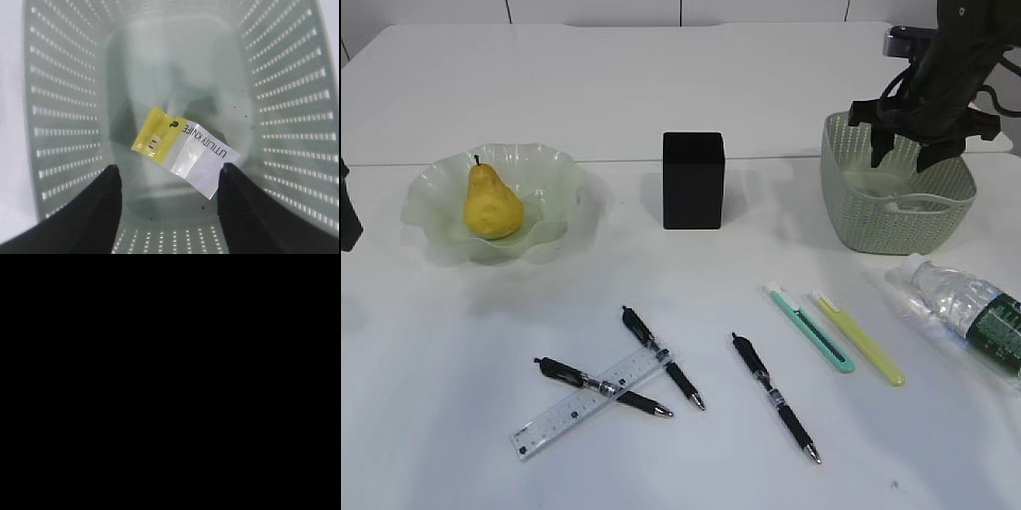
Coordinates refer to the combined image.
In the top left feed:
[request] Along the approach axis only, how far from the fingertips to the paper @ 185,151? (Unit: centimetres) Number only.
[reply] 6.1
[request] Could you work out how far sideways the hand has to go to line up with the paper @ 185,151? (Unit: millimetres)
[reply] right: 13
